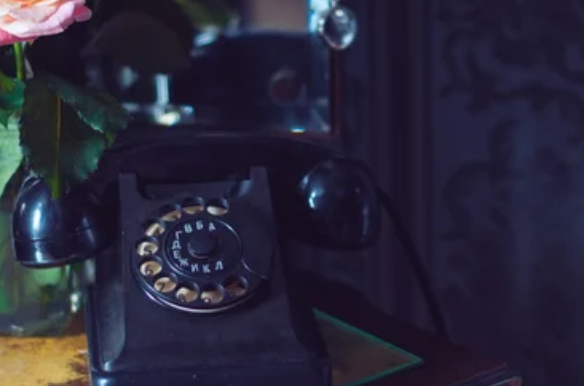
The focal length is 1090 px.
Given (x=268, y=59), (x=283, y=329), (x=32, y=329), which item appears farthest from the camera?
(x=268, y=59)

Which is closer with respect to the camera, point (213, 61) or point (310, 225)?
point (310, 225)

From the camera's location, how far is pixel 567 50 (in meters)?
1.20

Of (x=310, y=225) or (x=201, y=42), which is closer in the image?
(x=310, y=225)

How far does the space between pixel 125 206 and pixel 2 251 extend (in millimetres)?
147

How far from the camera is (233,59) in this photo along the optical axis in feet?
3.76

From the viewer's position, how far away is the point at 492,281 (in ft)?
4.18

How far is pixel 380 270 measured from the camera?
1.27 m

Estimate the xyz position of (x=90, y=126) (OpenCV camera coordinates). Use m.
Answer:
(-0.15, -0.05, 0.79)

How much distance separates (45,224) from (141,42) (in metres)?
0.25

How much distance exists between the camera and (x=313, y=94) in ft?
3.69

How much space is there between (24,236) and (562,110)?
2.19 ft

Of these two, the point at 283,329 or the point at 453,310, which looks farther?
the point at 453,310

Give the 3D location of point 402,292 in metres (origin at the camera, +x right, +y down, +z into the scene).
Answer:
(0.13, 0.12, 1.28)

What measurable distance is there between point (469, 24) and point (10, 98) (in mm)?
565

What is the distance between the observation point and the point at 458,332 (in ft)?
4.22

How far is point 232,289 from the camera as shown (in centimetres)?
75

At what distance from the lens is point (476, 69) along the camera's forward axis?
1.22m

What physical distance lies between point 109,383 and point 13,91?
0.25 metres

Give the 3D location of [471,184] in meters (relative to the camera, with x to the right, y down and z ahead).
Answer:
(0.20, -0.01, 1.25)

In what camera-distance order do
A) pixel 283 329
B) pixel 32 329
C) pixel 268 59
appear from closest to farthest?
pixel 283 329
pixel 32 329
pixel 268 59

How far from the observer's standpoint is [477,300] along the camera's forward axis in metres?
1.28

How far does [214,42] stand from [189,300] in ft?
1.54
